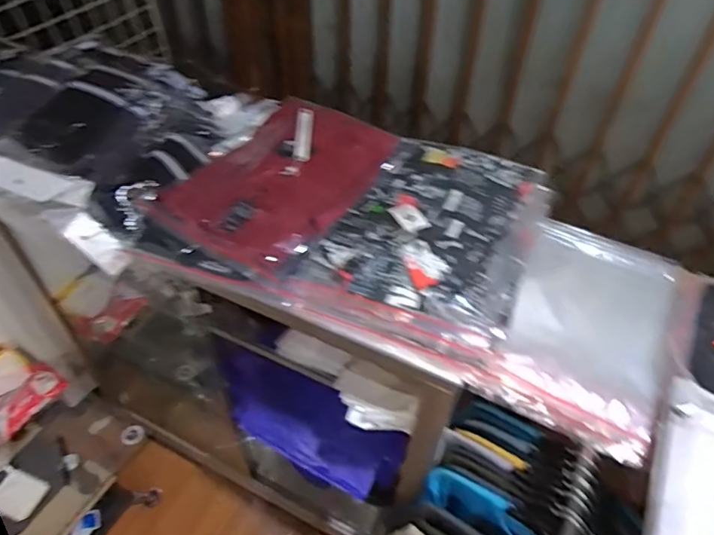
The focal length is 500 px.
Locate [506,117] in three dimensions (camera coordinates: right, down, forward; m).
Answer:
(0.540, -0.540, 1.805)

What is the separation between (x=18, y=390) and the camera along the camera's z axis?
4.228ft

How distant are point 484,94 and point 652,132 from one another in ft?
1.83

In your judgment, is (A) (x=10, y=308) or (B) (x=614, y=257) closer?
(B) (x=614, y=257)

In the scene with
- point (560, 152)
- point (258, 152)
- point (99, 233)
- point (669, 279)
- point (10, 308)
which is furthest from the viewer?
point (560, 152)

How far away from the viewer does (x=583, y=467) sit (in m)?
0.77

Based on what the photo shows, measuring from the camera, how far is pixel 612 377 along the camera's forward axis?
85.0 centimetres

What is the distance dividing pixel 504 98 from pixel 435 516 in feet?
4.64

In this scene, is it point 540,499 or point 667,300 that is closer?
point 540,499

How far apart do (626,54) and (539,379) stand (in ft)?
3.96

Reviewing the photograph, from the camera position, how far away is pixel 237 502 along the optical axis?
5.052ft

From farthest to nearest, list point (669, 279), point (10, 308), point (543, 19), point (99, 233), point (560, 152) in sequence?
point (560, 152) → point (543, 19) → point (10, 308) → point (669, 279) → point (99, 233)

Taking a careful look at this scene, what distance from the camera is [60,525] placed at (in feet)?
4.00

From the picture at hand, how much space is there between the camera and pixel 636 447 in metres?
0.75

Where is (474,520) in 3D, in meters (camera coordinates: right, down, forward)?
(0.208, 0.445, 0.886)

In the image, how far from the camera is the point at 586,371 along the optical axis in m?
0.84

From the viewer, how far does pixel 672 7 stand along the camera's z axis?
1373 mm

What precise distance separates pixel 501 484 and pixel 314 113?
2.420 feet

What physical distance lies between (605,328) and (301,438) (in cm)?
62.5

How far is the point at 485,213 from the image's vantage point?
0.76m

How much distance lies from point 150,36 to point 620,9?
1.35m

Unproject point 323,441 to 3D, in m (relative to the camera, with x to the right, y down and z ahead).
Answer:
(-0.067, 0.348, 1.008)

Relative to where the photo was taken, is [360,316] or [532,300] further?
[532,300]
